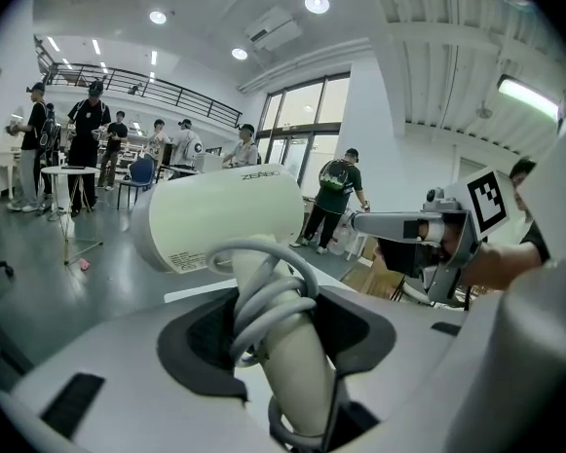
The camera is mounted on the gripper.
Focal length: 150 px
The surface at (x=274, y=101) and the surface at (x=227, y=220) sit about 633 cm from each other.
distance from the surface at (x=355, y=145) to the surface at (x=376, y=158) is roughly 51 cm
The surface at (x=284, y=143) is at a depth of 404 cm.
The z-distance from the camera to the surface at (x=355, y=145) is 254 cm.
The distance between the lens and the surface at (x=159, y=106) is 286 cm.
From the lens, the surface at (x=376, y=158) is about 232 cm away.
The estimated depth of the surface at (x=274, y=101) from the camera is 440 cm.
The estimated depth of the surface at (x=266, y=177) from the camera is 11 cm.
